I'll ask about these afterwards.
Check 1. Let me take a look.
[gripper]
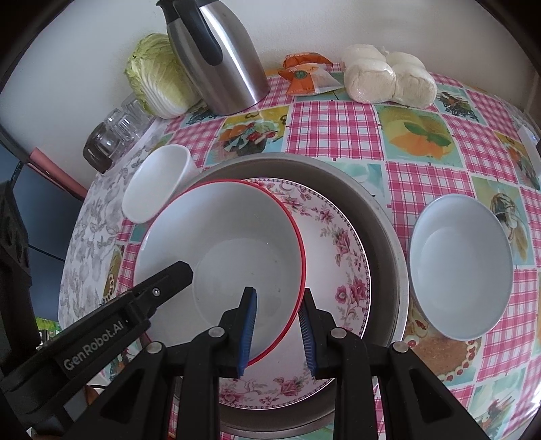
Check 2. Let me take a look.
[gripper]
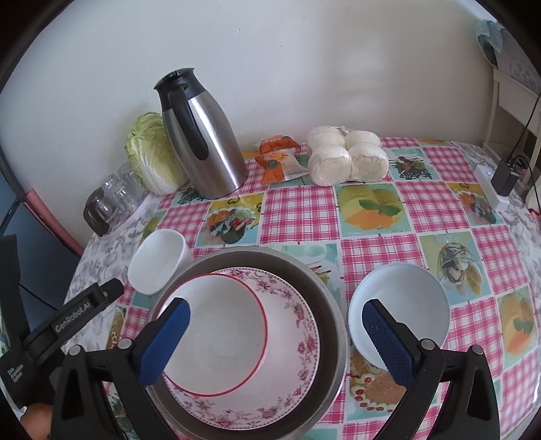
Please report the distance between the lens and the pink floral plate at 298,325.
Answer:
The pink floral plate at 298,325 sits 20.0 centimetres from the camera.
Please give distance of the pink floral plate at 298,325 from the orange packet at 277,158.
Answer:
The segment joining the pink floral plate at 298,325 and the orange packet at 277,158 has a length of 30.1 centimetres.
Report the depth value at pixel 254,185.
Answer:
In this image, the depth of pixel 254,185 is roughly 41.8 centimetres.
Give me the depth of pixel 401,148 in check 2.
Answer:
The distance between the camera and pixel 401,148 in check 2 comes out to 39.2 centimetres.
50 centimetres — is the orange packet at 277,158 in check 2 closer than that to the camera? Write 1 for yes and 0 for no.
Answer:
1
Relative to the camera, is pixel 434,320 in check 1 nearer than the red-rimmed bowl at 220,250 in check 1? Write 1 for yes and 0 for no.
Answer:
1
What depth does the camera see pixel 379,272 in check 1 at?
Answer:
Pixel 379,272 in check 1 sits 12.0 centimetres from the camera.
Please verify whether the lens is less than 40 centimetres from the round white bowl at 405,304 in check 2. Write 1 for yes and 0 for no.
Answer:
1
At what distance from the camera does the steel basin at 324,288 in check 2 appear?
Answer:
The scene depth at the steel basin at 324,288 in check 2 is 19.8 centimetres.
